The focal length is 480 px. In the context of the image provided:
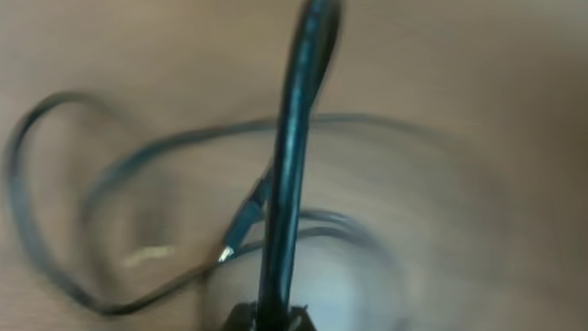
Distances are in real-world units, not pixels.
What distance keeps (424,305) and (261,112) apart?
0.662ft

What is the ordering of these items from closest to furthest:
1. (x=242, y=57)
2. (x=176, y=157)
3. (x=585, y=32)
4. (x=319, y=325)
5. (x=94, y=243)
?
(x=94, y=243) < (x=176, y=157) < (x=242, y=57) < (x=319, y=325) < (x=585, y=32)

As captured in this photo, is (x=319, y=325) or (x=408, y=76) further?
(x=408, y=76)

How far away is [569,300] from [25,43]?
1.695ft

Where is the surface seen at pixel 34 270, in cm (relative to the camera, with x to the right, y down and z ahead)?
(-13.3, 5.3, 23.6)

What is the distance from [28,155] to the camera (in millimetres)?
236

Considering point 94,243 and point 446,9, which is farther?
point 446,9

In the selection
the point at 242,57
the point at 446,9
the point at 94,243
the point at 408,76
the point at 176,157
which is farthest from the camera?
the point at 446,9

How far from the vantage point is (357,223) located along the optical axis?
0.345m

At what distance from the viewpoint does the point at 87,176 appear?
0.822ft

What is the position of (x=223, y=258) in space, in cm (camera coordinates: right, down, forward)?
(-4.4, 5.7, 29.0)

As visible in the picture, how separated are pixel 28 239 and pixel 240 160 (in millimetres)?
127

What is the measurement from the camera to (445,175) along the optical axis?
0.395 m

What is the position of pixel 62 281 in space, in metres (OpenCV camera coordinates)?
(-0.121, 0.061, 0.242)

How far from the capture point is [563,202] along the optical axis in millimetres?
482

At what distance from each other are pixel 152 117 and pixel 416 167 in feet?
0.687

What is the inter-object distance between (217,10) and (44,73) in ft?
0.360

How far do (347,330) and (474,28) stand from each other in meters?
0.280

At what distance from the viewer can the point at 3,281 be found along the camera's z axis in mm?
228

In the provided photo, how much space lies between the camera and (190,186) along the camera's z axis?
11.07 inches

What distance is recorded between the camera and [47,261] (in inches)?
9.40

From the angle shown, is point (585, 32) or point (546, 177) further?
point (585, 32)

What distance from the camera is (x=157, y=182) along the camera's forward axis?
0.271 m
